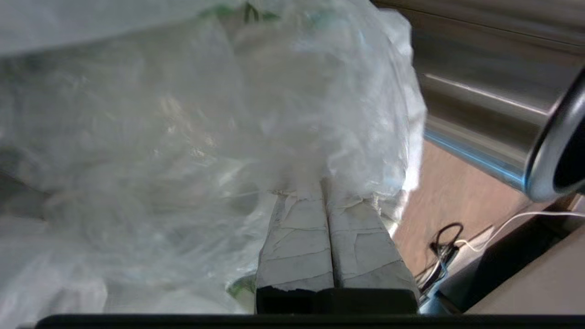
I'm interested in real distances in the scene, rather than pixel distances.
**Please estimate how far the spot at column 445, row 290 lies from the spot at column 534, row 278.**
340mm.

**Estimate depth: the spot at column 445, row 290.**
1307mm.

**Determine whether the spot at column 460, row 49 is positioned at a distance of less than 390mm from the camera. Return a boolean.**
True

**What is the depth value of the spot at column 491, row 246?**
1322mm.

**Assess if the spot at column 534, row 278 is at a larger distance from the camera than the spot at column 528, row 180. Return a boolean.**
True

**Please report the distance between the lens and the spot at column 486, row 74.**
231mm.

